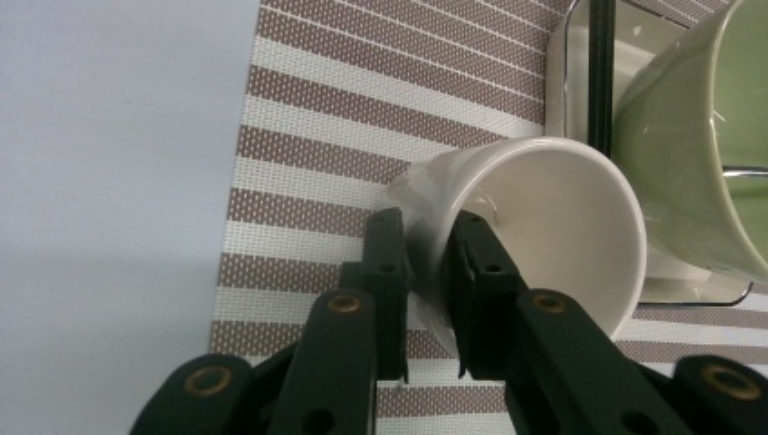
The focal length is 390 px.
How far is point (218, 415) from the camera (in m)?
0.050
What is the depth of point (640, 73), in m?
0.176
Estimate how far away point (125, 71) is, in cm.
12.6
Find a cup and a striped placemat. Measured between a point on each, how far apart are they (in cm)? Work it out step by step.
Cup: pixel (692, 111), depth ≈ 13.9 cm
Striped placemat: pixel (393, 80), depth ≈ 16.3 cm
Offset in the image plane ≈ 10.8 cm
Depth offset = 16.3 − 13.9 = 2.4 cm
Distance = √(offset in the image plane² + depth offset²) = √(10.8² + 2.4²) = 11.1 cm
